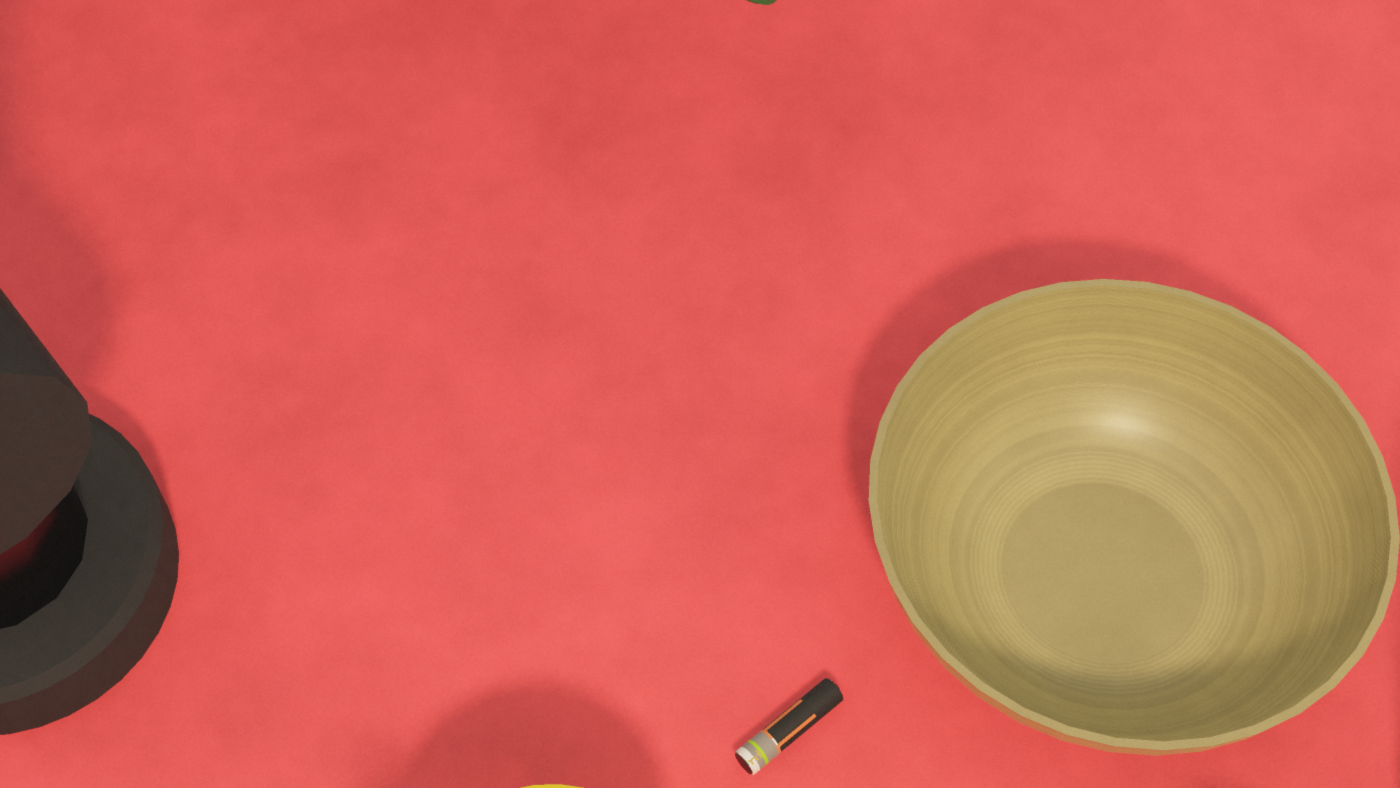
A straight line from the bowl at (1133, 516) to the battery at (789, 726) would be 16 centimeters long.
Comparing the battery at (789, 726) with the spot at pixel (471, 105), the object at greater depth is the spot at pixel (471, 105).
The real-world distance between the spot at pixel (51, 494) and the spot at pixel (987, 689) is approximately 31 centimeters.
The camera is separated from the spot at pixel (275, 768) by 71 centimeters.
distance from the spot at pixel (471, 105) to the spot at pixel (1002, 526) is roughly 30 centimeters
